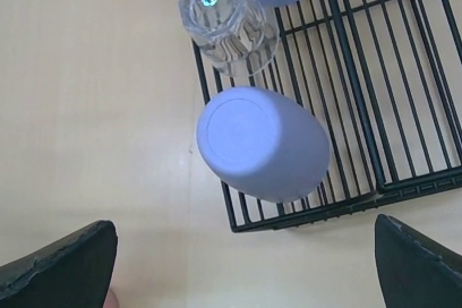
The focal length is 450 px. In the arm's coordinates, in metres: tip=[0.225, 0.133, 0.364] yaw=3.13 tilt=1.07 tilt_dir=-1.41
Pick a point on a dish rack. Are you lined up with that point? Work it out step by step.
Dish rack: at (374, 57)
Going straight down, the gripper lands at: (352, 240)
Gap right in the picture ≈ 0.034 m
Gap up in the picture ≈ 0.194 m
Picture right, in the arm's axes = (cos(yaw), sin(yaw)) = (cos(3.13), sin(3.13)) = (-1.000, 0.012)
Picture up, in the arm's axes = (-sin(yaw), cos(yaw)) = (-0.012, -1.000)
Move = gap right × picture right + gap up × picture up = 0.034 × (-1.000, 0.012) + 0.194 × (-0.012, -1.000) = (-0.036, -0.194) m
Goal = tip + move = (0.225, 0.133) + (-0.036, -0.194) = (0.189, -0.061) m
Length of the move = √((-0.036)² + (-0.194)²) = 0.197 m
Lined up (within 0.02 m)? 0.197 ≥ 0.02, so no
